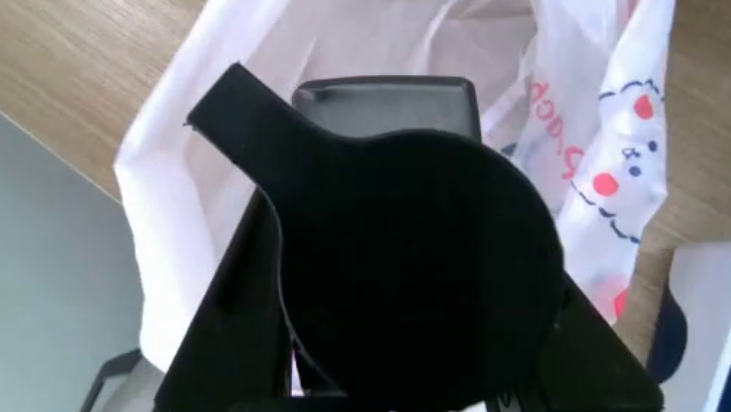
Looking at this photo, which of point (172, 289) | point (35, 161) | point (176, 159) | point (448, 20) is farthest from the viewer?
point (35, 161)

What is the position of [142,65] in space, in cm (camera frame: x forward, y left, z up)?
(32.3, 15.9, 10.0)

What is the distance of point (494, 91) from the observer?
0.285 metres

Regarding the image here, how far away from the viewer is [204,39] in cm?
24.4

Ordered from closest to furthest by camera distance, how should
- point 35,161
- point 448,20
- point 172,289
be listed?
point 172,289 → point 448,20 → point 35,161

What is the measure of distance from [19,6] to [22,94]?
0.078 m

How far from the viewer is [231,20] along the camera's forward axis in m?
0.252

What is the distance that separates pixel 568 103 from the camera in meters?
0.251

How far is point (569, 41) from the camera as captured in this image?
24.4cm

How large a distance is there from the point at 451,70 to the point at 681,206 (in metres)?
0.147

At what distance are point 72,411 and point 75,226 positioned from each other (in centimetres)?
41.9

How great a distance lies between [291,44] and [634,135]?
0.188 meters

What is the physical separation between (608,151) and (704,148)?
0.099 m

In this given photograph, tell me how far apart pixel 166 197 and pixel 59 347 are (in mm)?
1073

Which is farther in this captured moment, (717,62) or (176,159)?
(717,62)

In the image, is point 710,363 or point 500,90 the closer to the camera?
point 710,363

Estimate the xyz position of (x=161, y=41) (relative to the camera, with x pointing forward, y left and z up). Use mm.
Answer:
(325, 147, 119)

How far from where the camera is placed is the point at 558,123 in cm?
26.0

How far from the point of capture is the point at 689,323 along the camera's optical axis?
23.6 centimetres

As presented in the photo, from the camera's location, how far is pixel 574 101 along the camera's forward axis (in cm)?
24.5

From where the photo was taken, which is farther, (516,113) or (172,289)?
(516,113)

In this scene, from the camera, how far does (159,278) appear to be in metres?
0.191

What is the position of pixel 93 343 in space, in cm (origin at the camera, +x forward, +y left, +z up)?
(103.0, 61.9, -31.2)
